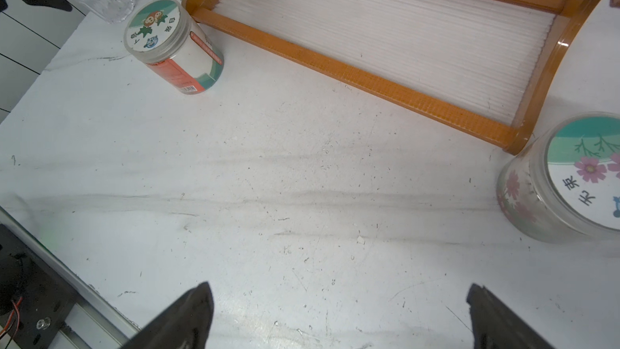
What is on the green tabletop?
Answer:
The tabletop is actually white with grey streaks, and it holds jars and a wooden-framed item.
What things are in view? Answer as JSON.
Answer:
["jar with orange label", "jar with pink flowers on its lid", "wooden-framed item", "white tabletop", "gripper fingers", "wires"]
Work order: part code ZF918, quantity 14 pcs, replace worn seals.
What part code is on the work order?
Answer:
The part code on the work order is ZF918.
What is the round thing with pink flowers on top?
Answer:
A lidded jar
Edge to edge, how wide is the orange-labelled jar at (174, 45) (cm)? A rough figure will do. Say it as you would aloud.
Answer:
eight centimetres
